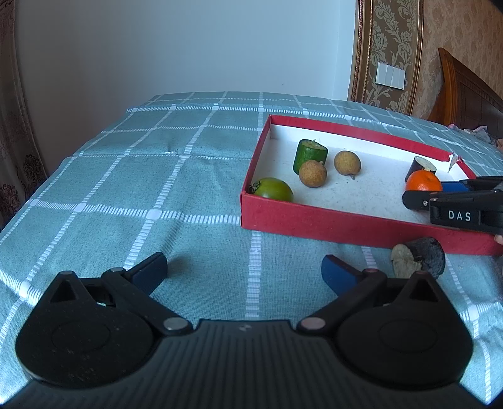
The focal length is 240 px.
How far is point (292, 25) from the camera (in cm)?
63.4
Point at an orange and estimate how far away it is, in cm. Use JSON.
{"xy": [421, 179], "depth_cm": 19.4}
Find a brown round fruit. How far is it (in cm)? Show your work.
Position in the image: (311, 172)
Edges: (312, 159), (312, 187)
Size in the image = 187 - 159 = 28 px
Real size ≈ 2.6 cm
Distance from the camera = focal length * real size / size in the image = 240 * 2.6 / 28 = 22.3 cm
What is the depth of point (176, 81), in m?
0.693
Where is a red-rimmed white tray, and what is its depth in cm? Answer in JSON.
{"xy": [360, 217], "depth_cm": 14.7}
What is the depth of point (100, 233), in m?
0.171
